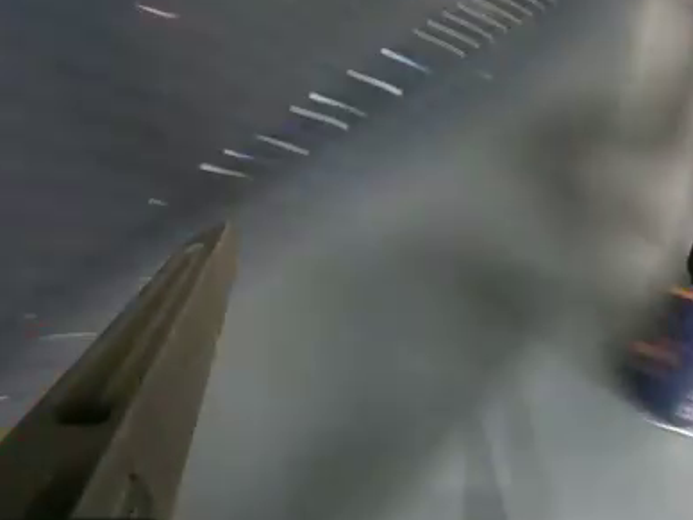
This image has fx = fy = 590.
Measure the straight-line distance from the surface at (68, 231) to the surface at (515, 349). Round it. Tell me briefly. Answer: Best guess: 24 cm.
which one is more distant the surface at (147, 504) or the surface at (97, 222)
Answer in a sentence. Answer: That would be the surface at (97, 222).
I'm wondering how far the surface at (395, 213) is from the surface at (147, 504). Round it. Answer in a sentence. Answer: It comes to 32 cm.
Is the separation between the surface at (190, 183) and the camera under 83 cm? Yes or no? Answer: yes
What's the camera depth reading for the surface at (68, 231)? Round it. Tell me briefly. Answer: Depth: 31 cm.
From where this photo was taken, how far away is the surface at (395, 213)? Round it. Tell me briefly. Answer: Roughly 39 cm from the viewpoint.
